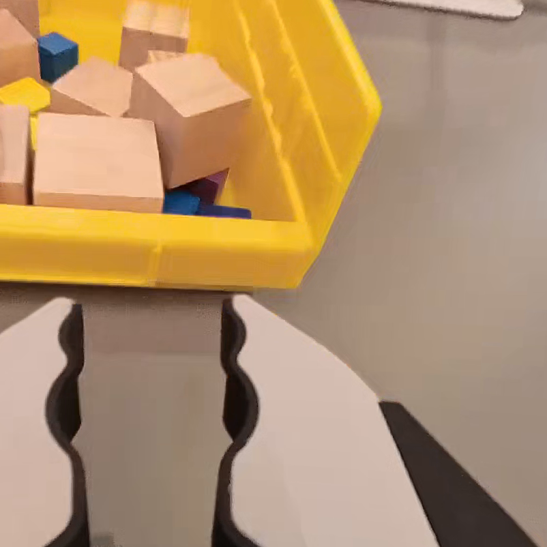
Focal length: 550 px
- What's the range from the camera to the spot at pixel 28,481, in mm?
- Approx. 69 millimetres
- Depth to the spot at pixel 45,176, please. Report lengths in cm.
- Approx. 20.8 centimetres
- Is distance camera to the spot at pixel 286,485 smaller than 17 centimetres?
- Yes
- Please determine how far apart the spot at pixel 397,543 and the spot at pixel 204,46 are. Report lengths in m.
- Approx. 0.365 metres
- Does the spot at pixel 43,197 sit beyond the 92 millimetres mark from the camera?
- Yes
